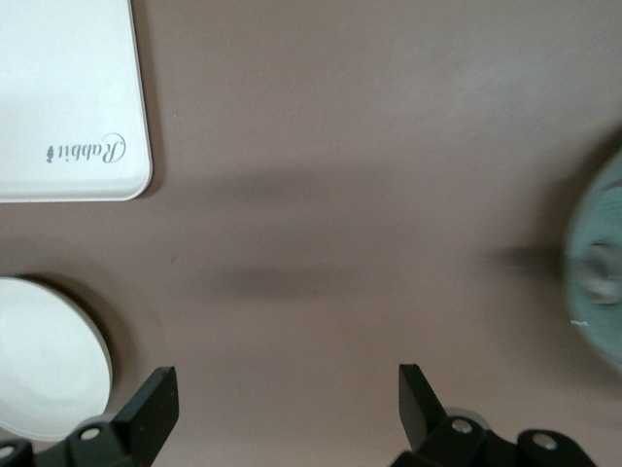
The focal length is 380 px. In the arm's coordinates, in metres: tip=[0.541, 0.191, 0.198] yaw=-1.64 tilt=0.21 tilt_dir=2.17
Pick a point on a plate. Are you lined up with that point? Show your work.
Plate: pixel (54, 357)
Spot straight below the gripper: (334, 248)
Gap right in the image ≈ -0.319 m
Gap up in the image ≈ -0.138 m
Image right, in the arm's axes = (cos(yaw), sin(yaw)) = (cos(-1.64), sin(-1.64)) = (-0.069, -0.998)
Image up, in the arm's axes = (-sin(yaw), cos(yaw)) = (0.998, -0.069)
Move = gap right · image right + gap up · image up = -0.319 · (-0.069, -0.998) + (-0.138) · (0.998, -0.069) = (-0.116, 0.328) m
Target = tip + move = (0.541, 0.191) + (-0.116, 0.328) = (0.425, 0.519) m
Length of the move = √((-0.116)² + 0.328²) = 0.348 m
Lined up (within 0.02 m)? 0.348 ≥ 0.02, so no
